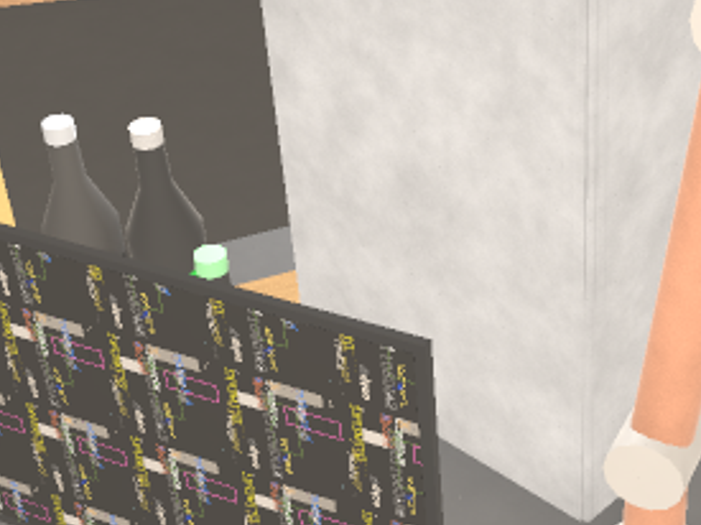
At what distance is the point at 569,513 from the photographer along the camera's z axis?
1.47 m

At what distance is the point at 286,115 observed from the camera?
150.2 centimetres

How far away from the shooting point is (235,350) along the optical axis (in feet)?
3.47

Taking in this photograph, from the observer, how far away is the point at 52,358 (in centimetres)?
116.5

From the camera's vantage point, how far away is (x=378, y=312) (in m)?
1.54

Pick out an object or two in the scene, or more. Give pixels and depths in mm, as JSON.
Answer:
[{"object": "monitor", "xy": [159, 465], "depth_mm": 1176}]

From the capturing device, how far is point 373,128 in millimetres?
1411

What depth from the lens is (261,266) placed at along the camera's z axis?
1.83m

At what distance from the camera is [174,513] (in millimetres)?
1203
